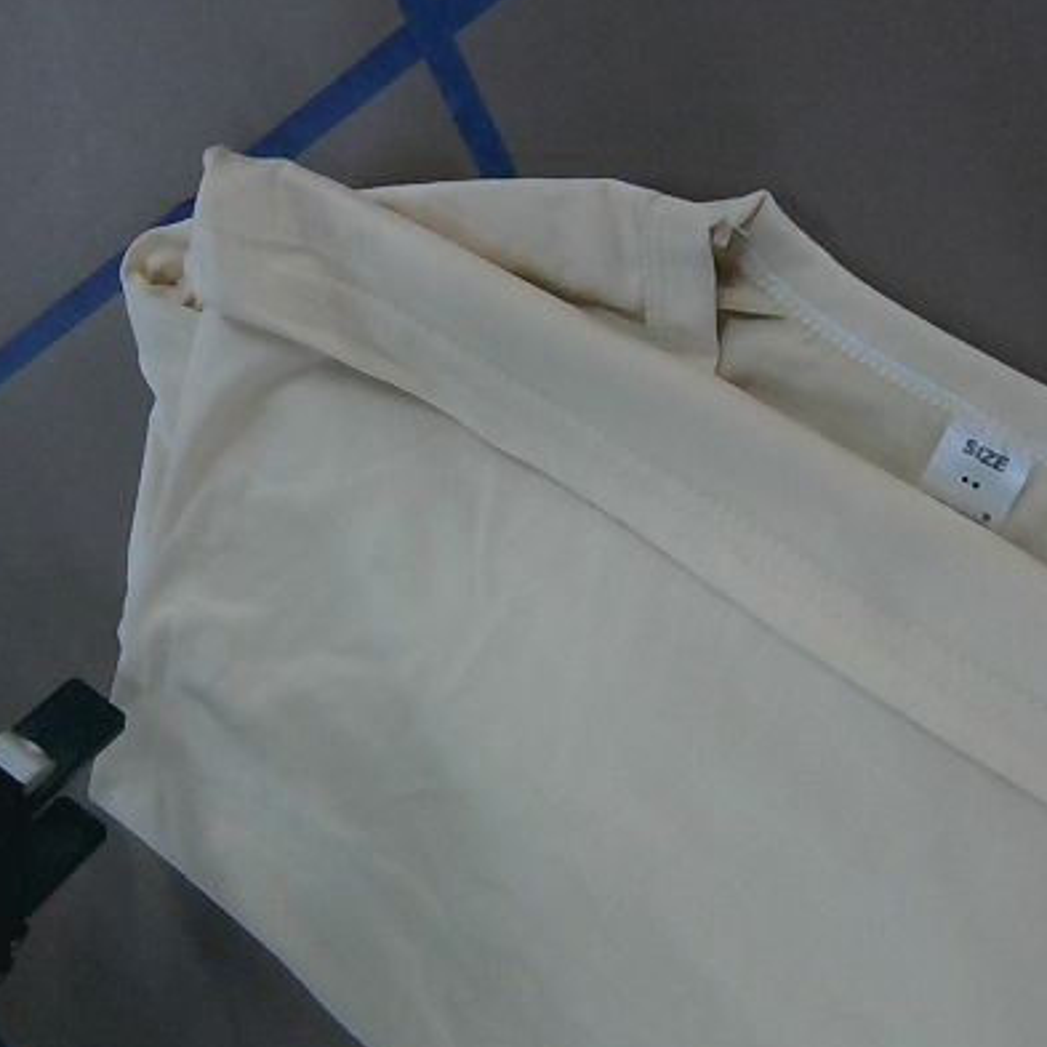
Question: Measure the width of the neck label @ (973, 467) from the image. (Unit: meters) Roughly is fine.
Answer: roughly 0.02 m

